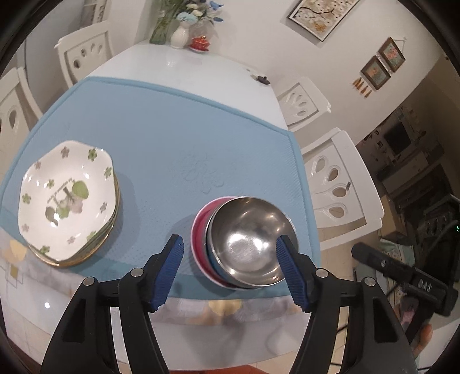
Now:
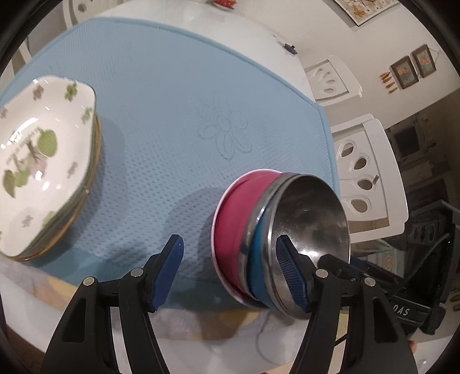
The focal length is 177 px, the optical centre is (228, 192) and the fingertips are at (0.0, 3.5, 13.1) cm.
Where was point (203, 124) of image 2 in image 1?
[186, 170]
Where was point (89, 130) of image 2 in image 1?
[112, 183]
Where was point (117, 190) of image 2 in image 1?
[132, 219]
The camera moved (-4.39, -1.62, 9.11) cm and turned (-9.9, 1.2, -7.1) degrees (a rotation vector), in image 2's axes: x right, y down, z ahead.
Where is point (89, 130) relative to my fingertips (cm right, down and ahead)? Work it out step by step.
In image 1: (112, 183)
Lens distortion: too large to triangulate
Estimated depth ≈ 11.2 cm
Right of the camera ≈ -12.1 cm
Down from the camera ≈ -5.4 cm
Offset = (right, down, depth) - fingertips = (-12.1, -5.4, 11.2) - (0.0, 3.5, 13.1) = (-12.1, -8.9, -1.9) cm
Between the fingers? no
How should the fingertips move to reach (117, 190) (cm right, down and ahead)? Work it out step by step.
In image 1: (132, 219)
Lens distortion: too large to triangulate
Estimated depth ≈ 15.5 cm
Right of the camera ≈ -11.3 cm
Down from the camera ≈ -0.2 cm
Offset = (right, down, depth) - fingertips = (-11.3, -0.2, 15.5) - (0.0, 3.5, 13.1) = (-11.3, -3.7, 2.4) cm
Between the fingers? no
